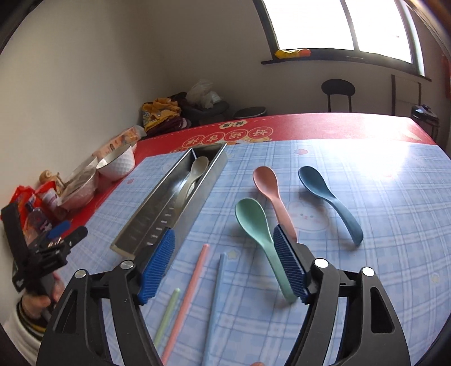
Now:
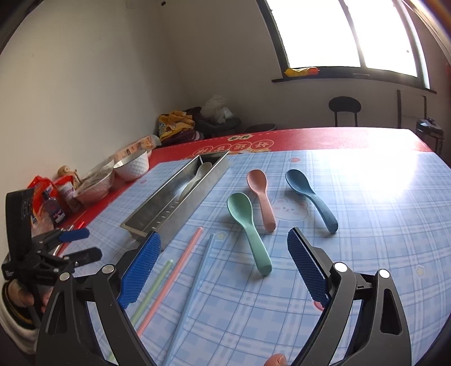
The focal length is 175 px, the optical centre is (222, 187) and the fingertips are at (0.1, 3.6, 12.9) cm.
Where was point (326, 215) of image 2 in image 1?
[351, 224]
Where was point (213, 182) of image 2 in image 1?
[212, 182]
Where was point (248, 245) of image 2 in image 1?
[268, 265]
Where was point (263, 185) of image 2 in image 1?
[273, 186]
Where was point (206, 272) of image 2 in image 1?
[222, 303]
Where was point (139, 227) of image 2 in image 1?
[131, 244]
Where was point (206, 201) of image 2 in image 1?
[207, 207]
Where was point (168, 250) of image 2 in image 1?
[171, 275]
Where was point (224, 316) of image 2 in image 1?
[252, 351]
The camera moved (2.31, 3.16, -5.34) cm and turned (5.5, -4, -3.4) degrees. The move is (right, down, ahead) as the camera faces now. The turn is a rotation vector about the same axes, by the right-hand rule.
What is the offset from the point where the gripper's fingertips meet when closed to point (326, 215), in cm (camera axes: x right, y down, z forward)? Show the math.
Match in image 1: (351, 224)
Lens distortion: too large to triangulate
Estimated depth ≈ 19.3 cm
Right of the camera ≈ 13.4 cm
Down from the camera ≈ 3.6 cm
Offset = (right, down, depth) − fingertips = (13.4, 3.6, 19.3) − (0.1, 3.6, 12.9) = (13.3, 0.0, 6.4) cm
Would the fingertips close on that exact spot? no
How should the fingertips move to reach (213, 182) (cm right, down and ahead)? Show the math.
Match in image 1: (212, 182)
Lens distortion: small
Corrected for the turn = (212, 182) rotated by (-5.5, 4, 3.4) degrees = (224, 199)
Disparity in y = 199 − 182 = 17 px
Pixels from centre = 199 − 187 = 12 px
Depth = (focal length × move down − pixels from centre × move ahead) / disparity = (175 × 3.16 − 12 × (-5.34)) / 17 = (553 − (-64.08)) / 17 = 617.08 / 17 = 36.3 cm
Right of the camera = (x − centre x) × depth / focal length = (213 − 222) × 36.3 / 175 = -1.9 cm
Down from the camera = (y − centre y) × depth / focal length = (182 − 187) × 36.3 / 175 = -1.0 cm
Offset = (right, down, depth) − fingertips = (-1.9, -1.0, 36.3) − (0.1, 3.6, 12.9) = (-2.0, -4.6, 23.4) cm
Would the fingertips close on that exact spot? no
